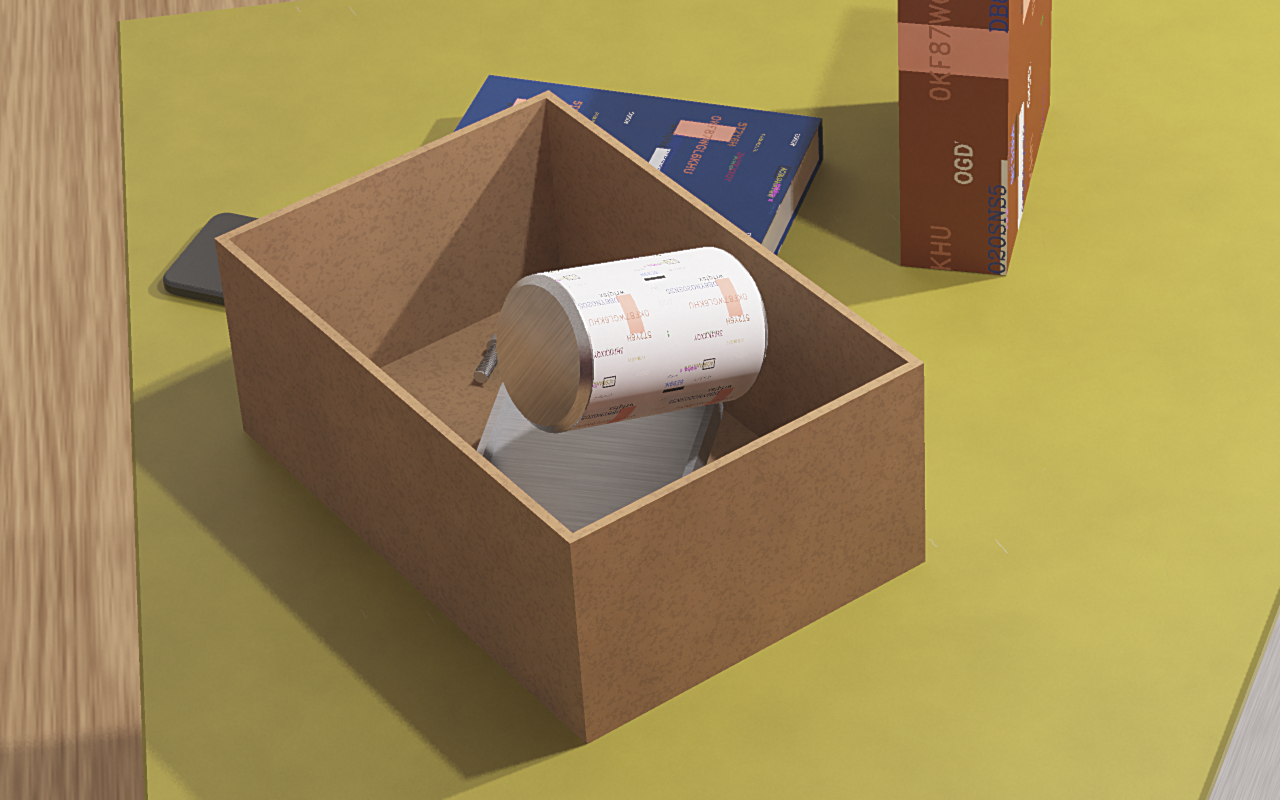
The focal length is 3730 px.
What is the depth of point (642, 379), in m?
1.713
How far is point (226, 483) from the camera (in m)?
1.864
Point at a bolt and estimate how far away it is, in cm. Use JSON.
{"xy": [487, 362], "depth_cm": 191.1}
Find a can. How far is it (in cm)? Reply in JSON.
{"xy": [631, 339], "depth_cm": 170.5}
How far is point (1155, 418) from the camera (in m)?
1.866
